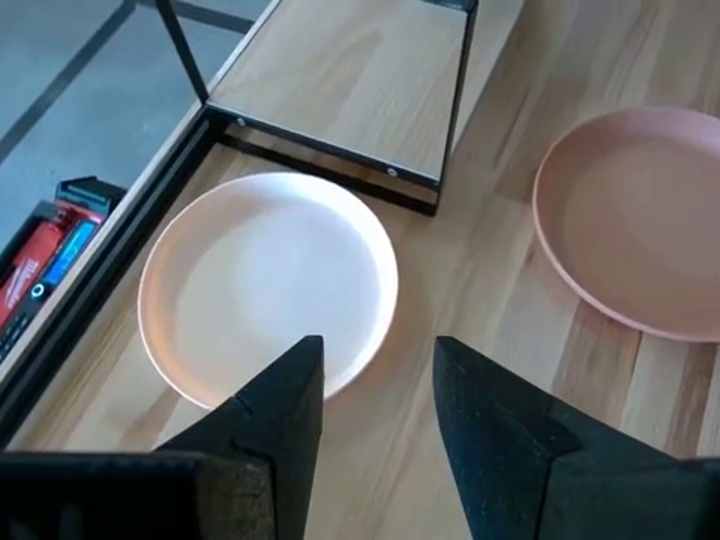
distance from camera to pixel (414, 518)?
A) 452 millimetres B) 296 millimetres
B)
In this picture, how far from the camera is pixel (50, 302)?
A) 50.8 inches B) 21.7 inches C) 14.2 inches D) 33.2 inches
C)
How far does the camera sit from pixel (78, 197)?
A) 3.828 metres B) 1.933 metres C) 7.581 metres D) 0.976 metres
D)
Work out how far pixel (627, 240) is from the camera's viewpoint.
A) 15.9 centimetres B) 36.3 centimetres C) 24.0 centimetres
B)
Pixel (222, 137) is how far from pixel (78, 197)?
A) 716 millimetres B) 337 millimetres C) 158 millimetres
A)
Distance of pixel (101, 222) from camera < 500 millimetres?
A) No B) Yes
A)
